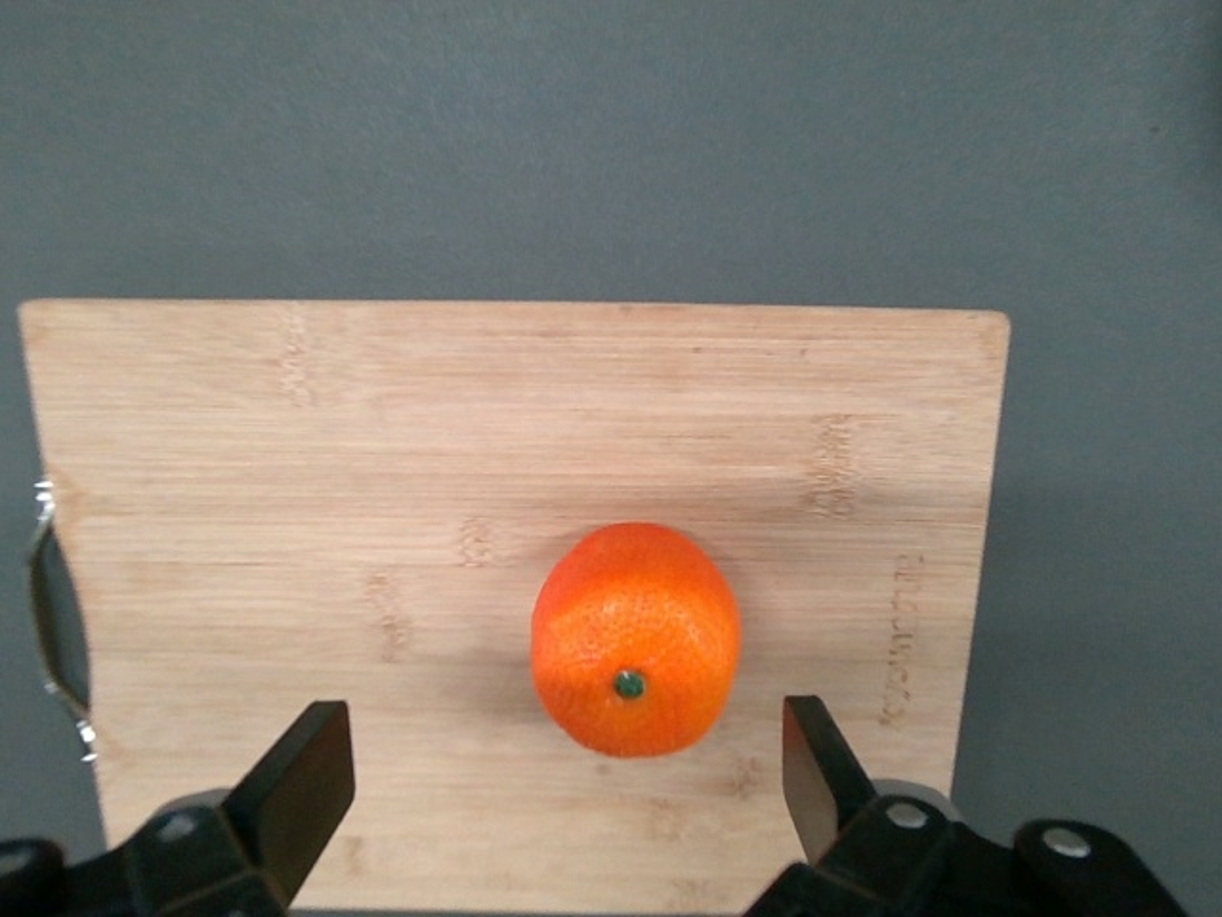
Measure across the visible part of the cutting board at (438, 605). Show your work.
Actual size ≈ 32.5 cm
Endpoints: (81, 601), (972, 613)
Apparent size = √((972 − 81)² + (613 − 601)²) = 891 px
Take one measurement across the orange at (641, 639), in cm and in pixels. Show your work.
Actual size ≈ 6.2 cm
Endpoints: (531, 639), (739, 639)
Apparent size = 739 − 531 = 208 px
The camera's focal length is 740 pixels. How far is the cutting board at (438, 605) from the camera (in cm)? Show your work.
Distance = focal length × actual size ÷ apparent size = 740 × 32.5 ÷ 891 = 27.0 cm
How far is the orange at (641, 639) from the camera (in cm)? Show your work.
Distance = focal length × actual size ÷ apparent size = 740 × 6.2 ÷ 208 = 22.1 cm
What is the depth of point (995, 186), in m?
0.250
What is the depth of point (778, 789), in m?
0.285
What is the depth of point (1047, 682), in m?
0.288
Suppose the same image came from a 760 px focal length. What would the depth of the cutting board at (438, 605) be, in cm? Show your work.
Distance = focal length × actual size ÷ apparent size = 760 × 32.5 ÷ 891 = 27.7 cm
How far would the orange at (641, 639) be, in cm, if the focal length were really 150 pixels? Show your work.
Distance = focal length × actual size ÷ apparent size = 150 × 6.2 ÷ 208 = 4.5 cm
